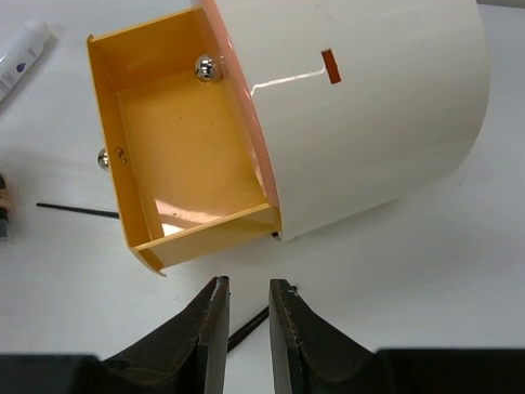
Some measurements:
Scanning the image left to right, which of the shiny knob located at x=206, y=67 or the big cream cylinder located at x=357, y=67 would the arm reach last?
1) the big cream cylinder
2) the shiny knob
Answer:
1
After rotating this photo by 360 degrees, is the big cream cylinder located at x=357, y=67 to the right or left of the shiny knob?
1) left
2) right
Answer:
2
